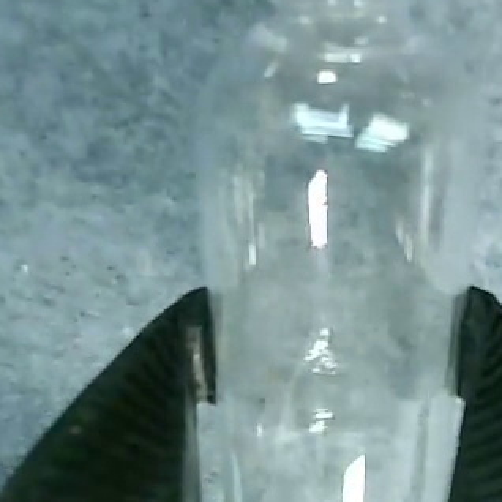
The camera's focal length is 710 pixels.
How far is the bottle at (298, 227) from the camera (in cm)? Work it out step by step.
Actual span ≈ 4.8 cm
Endpoints: (202, 227), (471, 227)
Span in the image = 471 - 202 = 269 px
Distance from the camera = focal length × actual span / span in the image = 710 × 4.8 / 269 = 12.7 cm
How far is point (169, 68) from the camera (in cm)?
12.0
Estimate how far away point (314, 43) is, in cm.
11.0
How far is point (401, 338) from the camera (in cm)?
13.0
